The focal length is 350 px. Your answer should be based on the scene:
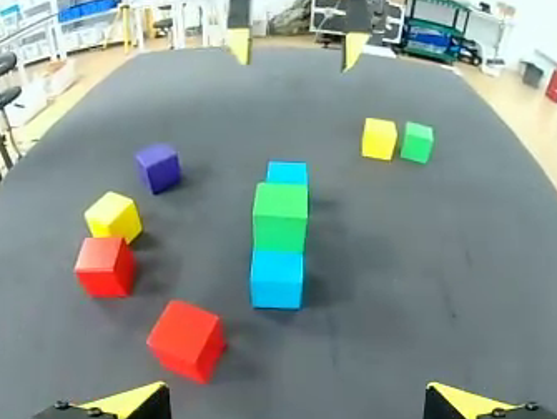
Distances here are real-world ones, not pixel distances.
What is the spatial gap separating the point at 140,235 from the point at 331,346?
0.550ft

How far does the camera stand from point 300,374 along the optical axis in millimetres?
179

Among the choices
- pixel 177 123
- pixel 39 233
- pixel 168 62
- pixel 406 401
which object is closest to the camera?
pixel 406 401

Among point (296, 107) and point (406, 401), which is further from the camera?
point (296, 107)

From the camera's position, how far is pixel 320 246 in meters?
0.253

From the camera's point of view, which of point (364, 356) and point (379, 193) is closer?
point (364, 356)

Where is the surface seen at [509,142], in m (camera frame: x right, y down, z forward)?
(0.319, -0.108, 0.413)

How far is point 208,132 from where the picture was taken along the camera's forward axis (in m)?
0.383

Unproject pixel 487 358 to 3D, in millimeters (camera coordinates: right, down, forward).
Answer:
(134, 92, 181)

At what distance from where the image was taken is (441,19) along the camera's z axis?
3.380 m

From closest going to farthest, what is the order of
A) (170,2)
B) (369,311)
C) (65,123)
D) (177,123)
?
1. (369,311)
2. (177,123)
3. (65,123)
4. (170,2)

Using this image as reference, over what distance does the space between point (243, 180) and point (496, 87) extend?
151.33 inches

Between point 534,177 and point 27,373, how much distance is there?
53.6 centimetres

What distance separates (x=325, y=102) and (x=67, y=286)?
1.211 ft

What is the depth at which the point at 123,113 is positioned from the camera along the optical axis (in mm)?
434

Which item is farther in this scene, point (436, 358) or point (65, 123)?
point (65, 123)

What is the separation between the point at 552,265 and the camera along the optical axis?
242 mm

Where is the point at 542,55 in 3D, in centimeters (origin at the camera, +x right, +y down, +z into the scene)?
(349.8, -233.4, 349.7)

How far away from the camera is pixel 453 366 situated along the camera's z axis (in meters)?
0.179

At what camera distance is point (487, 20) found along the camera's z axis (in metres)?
3.428

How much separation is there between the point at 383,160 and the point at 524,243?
0.162 meters

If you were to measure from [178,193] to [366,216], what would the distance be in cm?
16.1

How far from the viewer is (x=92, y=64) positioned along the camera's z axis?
3085mm
